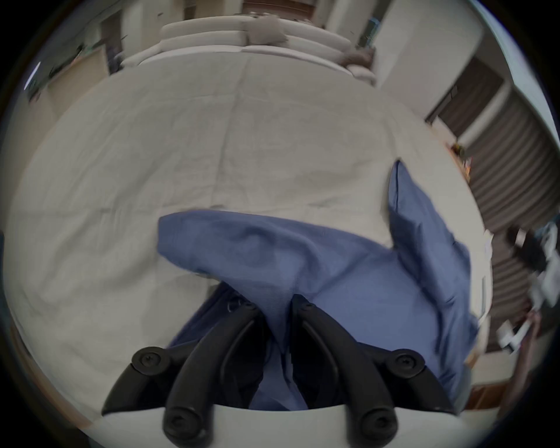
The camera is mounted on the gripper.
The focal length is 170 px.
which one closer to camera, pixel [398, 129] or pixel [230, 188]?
pixel [230, 188]
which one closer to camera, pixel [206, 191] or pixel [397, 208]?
pixel [206, 191]
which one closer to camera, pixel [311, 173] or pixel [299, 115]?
pixel [311, 173]
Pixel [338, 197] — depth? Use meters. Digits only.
0.167
